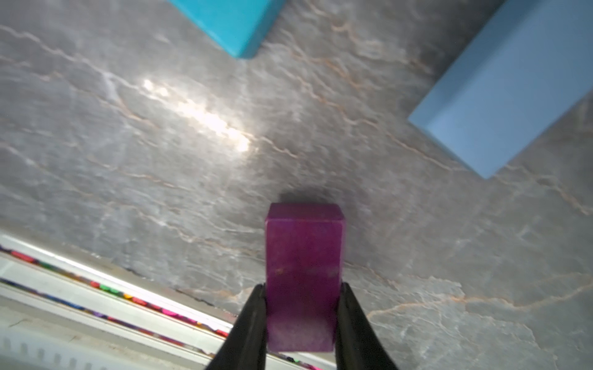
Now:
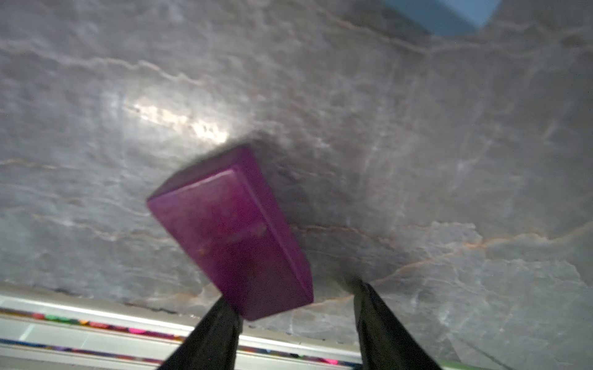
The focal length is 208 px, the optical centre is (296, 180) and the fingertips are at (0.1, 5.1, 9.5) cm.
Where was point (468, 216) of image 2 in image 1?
[457, 277]
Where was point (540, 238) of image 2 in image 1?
[508, 303]
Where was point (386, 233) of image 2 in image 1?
[394, 277]
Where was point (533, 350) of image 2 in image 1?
out of view
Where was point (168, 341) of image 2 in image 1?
[191, 327]
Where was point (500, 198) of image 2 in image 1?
[482, 269]
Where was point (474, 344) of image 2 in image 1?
out of view
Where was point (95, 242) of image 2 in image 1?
[175, 240]
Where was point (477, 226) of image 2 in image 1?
[462, 285]
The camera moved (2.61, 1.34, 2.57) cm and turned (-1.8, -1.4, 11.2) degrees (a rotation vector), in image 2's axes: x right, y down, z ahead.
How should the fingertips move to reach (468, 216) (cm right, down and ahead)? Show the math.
Same point in image 1: (457, 277)
Lens distortion: small, but non-square pixels can throw off triangulation
Estimated depth ≈ 8.2 cm
Right of the camera = (x - centre x) * depth / focal length = (468 - 296) * 8.2 / 208 = 6.8 cm
Down from the camera = (y - centre y) * depth / focal length = (216 - 180) * 8.2 / 208 = 1.4 cm
Offset = (right, down, depth) - fingertips = (6.8, 1.4, 8.2) - (0.1, 5.1, 9.5) = (6.7, -3.7, -1.3) cm
Between the fingers? no
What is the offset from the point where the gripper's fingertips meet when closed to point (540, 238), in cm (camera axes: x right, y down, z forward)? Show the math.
Same point in image 1: (508, 303)
Lens distortion: small, but non-square pixels can throw off triangulation
Estimated depth ≈ 9.0 cm
Right of the camera ≈ 10.5 cm
Down from the camera ≈ 2.3 cm
Offset = (right, down, depth) - fingertips = (10.5, 2.3, 9.0) - (0.1, 5.1, 9.5) = (10.4, -2.8, -0.5) cm
Between the fingers? no
